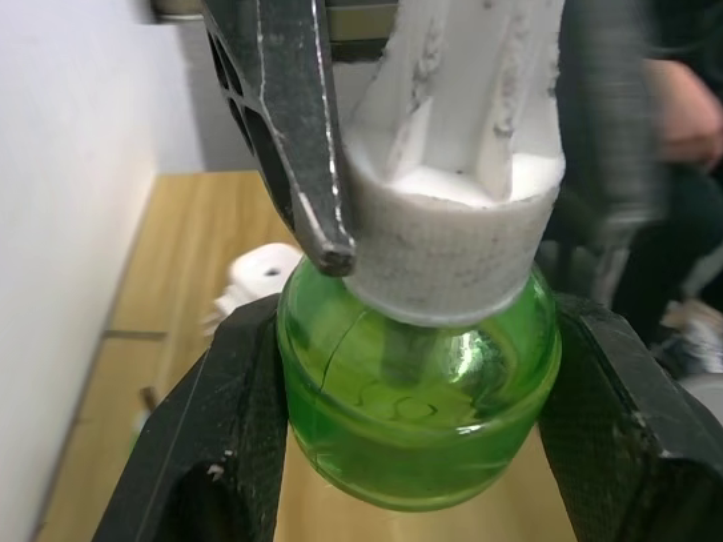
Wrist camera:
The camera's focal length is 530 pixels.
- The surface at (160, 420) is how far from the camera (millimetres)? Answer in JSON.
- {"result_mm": 63}
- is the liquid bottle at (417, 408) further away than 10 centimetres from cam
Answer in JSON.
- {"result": false}
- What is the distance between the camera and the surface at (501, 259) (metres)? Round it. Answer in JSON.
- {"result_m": 0.06}
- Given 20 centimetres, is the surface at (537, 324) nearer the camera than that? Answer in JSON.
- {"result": true}
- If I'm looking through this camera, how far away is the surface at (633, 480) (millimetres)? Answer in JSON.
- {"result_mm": 60}
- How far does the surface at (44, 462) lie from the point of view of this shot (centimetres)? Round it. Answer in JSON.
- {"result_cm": 31}
